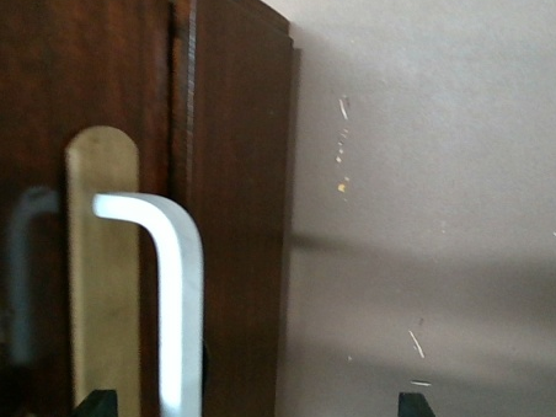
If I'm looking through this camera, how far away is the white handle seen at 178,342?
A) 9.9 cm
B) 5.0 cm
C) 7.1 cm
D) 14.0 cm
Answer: D
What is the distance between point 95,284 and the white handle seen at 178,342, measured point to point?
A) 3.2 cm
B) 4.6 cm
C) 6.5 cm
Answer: A
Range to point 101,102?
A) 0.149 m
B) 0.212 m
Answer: A
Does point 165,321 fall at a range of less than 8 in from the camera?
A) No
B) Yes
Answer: B
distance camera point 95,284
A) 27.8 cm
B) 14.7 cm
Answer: B
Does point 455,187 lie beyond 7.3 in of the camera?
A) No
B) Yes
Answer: B
